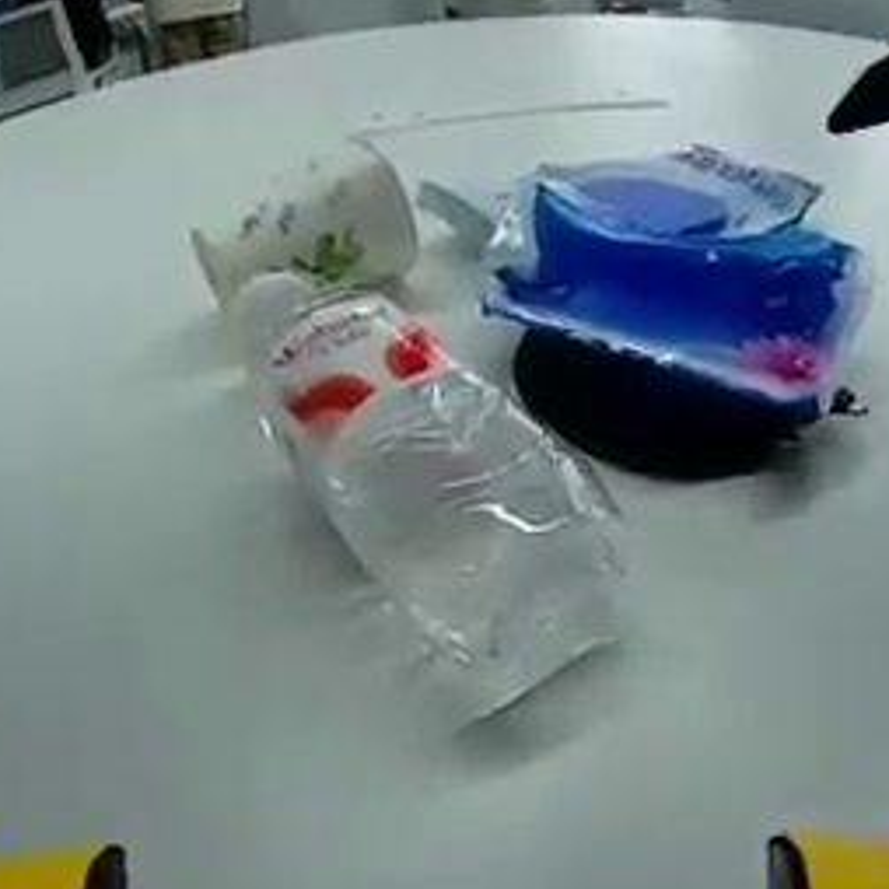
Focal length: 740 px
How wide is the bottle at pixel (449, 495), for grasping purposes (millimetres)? roughly 56mm
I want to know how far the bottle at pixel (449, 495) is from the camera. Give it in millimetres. roughly 178mm
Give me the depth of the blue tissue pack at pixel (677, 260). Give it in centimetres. roughly 25.1cm
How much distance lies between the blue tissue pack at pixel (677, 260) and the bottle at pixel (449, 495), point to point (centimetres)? roughly 14.3cm
